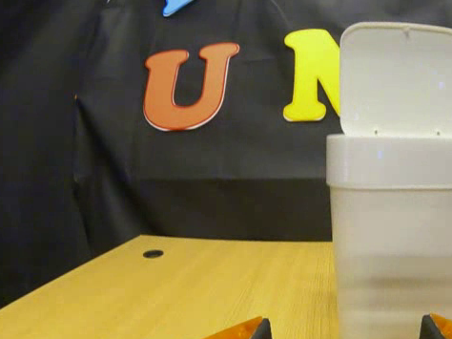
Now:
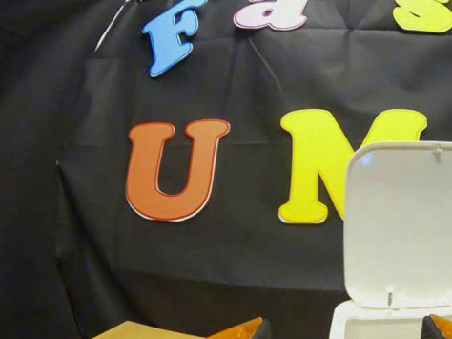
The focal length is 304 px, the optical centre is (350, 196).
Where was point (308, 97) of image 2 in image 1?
[308, 21]
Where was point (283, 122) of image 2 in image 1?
[287, 41]
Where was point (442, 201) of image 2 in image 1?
[412, 67]
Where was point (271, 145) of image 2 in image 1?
[276, 59]
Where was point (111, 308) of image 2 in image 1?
[123, 223]
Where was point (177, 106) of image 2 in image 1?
[190, 37]
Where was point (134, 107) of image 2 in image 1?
[150, 41]
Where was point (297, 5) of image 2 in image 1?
out of view
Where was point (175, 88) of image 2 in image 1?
[187, 23]
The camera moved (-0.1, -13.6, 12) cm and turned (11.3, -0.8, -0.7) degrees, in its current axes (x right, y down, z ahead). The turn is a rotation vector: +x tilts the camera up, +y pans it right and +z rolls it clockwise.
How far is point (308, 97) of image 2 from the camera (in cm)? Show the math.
Match in image 1: (308, 21)
Lens distortion: too large to triangulate
Estimated depth ≈ 74.9 cm
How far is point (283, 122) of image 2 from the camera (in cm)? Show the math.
Match in image 1: (287, 41)
Lens distortion: too large to triangulate
Estimated depth ≈ 72.7 cm
